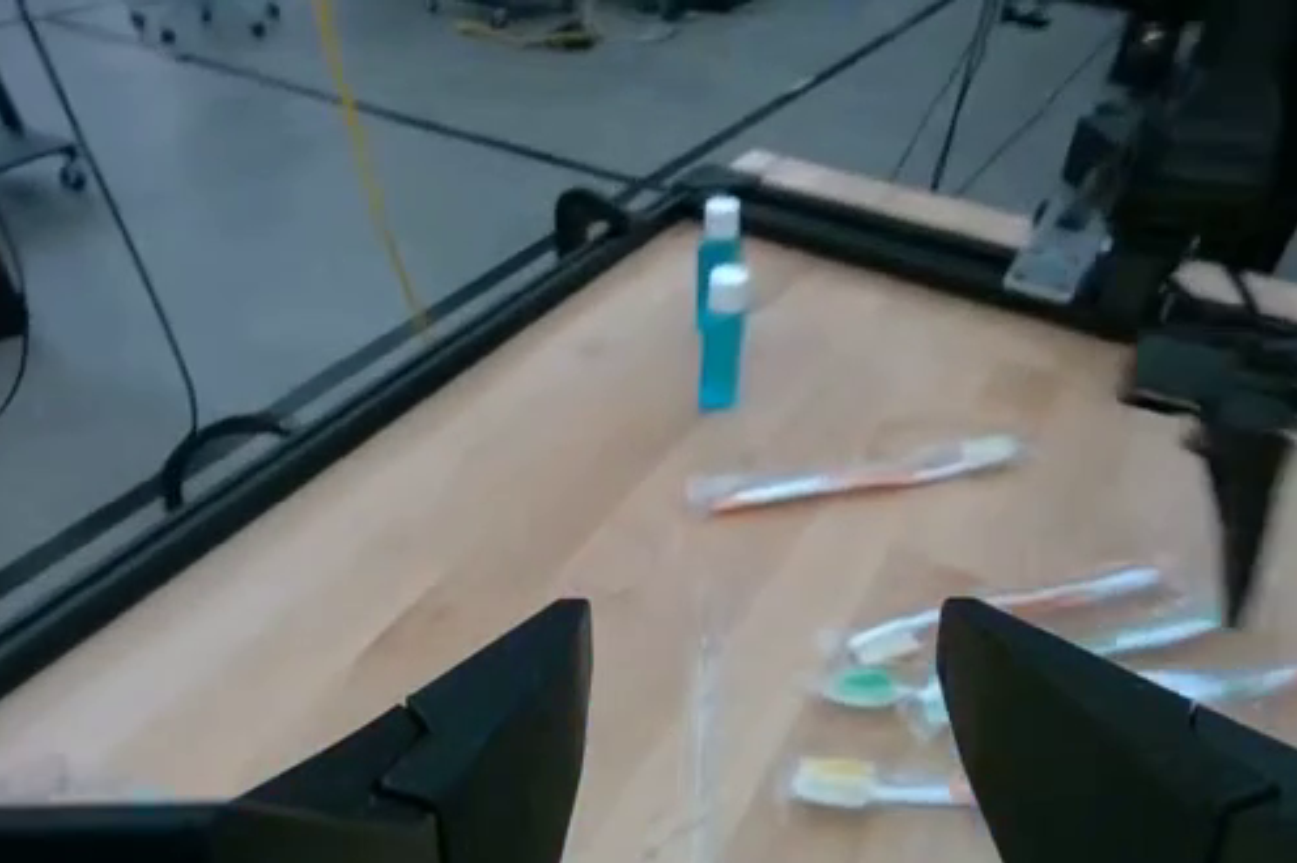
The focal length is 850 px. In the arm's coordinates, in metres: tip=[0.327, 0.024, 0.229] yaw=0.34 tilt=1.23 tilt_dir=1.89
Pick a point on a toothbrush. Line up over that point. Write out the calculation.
Toothbrush: at (838, 783)
Where the gripper would land: below the image
Gap right in the image ≈ 0.069 m
Gap up in the image ≈ 0.121 m
Image right, in the arm's axes = (cos(yaw), sin(yaw)) = (cos(0.34), sin(0.34)) = (0.943, 0.333)
Image up, in the arm's axes = (-sin(yaw), cos(yaw)) = (-0.333, 0.943)
Move = gap right · image right + gap up · image up = 0.069 · (0.943, 0.333) + 0.121 · (-0.333, 0.943) = (0.025, 0.137) m
New position = tip + move = (0.327, 0.024) + (0.025, 0.137) = (0.352, 0.161) m
Distance to move = √(0.025² + 0.137²) = 0.139 m
Lined up before moving (within 0.02 m)? 0.139 ≥ 0.02, so no
